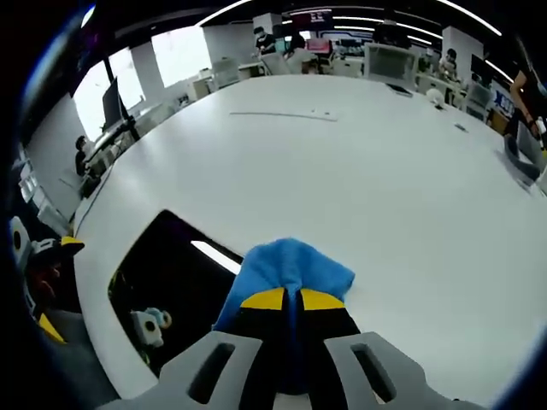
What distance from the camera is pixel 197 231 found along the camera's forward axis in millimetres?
179

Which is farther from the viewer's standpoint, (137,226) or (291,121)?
(291,121)

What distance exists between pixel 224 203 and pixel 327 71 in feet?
10.44

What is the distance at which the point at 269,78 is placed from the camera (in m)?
0.79

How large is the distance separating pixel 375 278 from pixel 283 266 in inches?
3.11

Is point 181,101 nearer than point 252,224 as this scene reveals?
No

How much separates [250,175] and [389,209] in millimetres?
176

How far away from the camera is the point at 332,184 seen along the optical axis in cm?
20.4

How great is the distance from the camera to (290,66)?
4.734ft

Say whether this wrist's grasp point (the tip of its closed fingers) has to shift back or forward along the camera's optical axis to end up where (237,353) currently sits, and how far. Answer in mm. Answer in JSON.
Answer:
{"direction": "back", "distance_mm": 81}

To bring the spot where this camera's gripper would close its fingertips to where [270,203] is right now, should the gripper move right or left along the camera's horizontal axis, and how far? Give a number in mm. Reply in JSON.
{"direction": "left", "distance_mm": 27}

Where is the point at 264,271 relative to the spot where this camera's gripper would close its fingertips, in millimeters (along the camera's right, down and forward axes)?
(-27, -9, 2)

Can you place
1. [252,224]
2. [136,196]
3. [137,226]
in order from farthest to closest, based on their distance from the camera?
[136,196] → [137,226] → [252,224]

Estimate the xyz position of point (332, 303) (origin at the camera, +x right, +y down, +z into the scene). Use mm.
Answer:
(26, 51, 86)

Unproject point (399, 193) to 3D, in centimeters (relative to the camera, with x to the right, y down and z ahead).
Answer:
(13.5, -1.9, 18.3)

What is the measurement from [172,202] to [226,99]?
551 mm

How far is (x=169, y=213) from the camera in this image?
0.20 meters

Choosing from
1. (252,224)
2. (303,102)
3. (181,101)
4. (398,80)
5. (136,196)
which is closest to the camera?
(252,224)

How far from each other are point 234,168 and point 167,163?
0.601ft

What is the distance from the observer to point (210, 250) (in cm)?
16.3

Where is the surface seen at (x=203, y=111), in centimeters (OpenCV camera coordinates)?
(-28.6, -34.6, 52.3)

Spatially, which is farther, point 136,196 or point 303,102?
point 303,102

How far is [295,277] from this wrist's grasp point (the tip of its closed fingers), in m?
0.01

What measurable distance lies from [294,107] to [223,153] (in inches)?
8.91

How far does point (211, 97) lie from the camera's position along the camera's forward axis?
2.232 ft

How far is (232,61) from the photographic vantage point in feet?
8.56

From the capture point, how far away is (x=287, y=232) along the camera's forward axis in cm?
17.1
